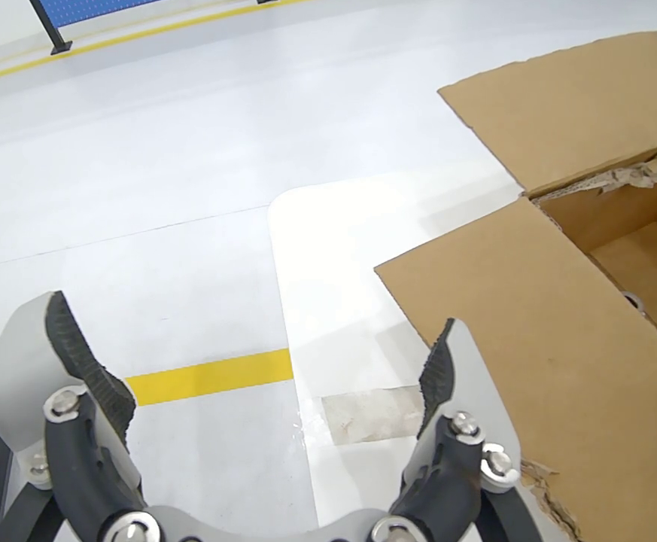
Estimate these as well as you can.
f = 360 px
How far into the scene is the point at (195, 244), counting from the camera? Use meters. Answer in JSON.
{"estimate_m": 1.29}

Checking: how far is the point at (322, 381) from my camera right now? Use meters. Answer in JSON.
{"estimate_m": 0.36}

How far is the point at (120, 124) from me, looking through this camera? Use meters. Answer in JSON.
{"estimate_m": 1.72}

